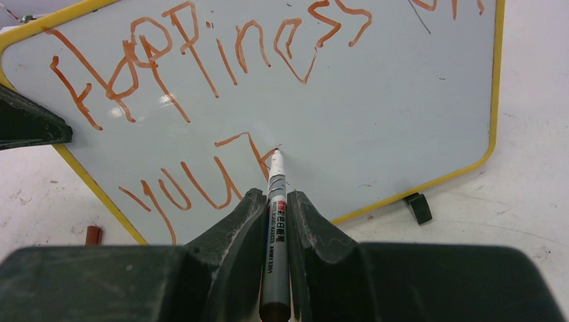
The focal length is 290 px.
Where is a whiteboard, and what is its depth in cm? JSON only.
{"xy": [346, 82], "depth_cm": 19.2}
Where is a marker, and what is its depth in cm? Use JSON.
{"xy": [275, 288], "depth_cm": 8.6}
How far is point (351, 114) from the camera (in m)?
0.204
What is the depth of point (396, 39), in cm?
18.4
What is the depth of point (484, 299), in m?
0.029
